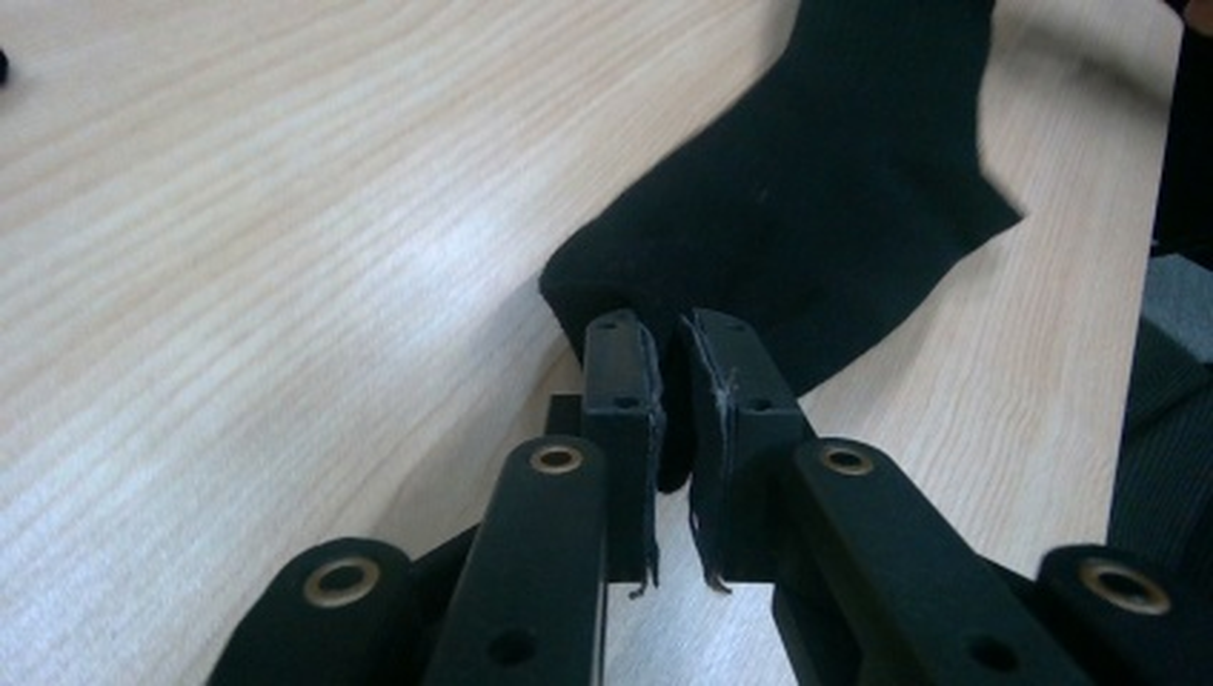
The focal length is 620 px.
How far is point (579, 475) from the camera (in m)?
0.069
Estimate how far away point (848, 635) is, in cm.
6.5
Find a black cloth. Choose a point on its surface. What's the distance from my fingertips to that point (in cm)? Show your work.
Where the fingertips would meet: pixel (659, 384), depth ~ 11.4 cm
Black cloth: pixel (805, 218), depth ~ 18.1 cm
Ahead = object depth - fingertip depth = 18.1 - 11.4 = 6.7 cm
Right of the fingertips ~ 4.8 cm
Down from the fingertips ~ -4.4 cm
Straight-line distance = sqrt(ahead**2 + right**2 + down**2) = sqrt(6.7**2 + 4.8**2 + (-4.4)**2) = 9.3 cm
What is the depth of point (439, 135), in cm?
16.8
